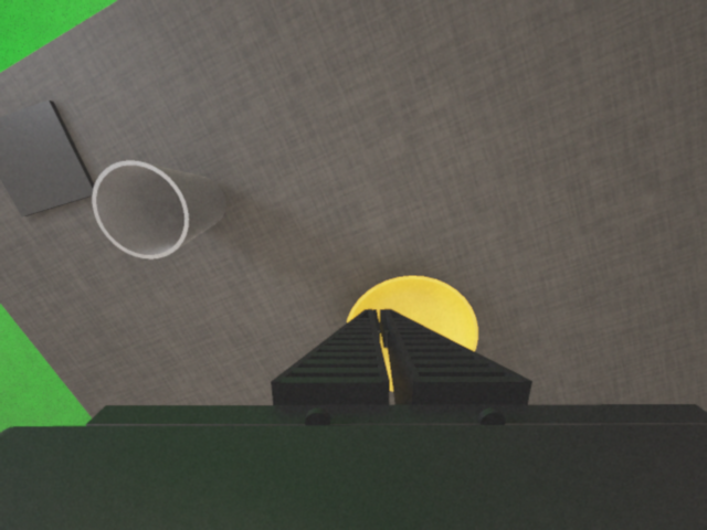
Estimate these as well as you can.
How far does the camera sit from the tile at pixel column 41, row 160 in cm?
around 30.6 centimetres
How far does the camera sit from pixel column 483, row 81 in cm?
around 27.3 centimetres
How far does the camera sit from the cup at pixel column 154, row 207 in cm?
around 28.5 centimetres
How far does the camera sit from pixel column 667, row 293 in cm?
around 32.2 centimetres
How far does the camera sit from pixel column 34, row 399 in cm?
around 124.9 centimetres
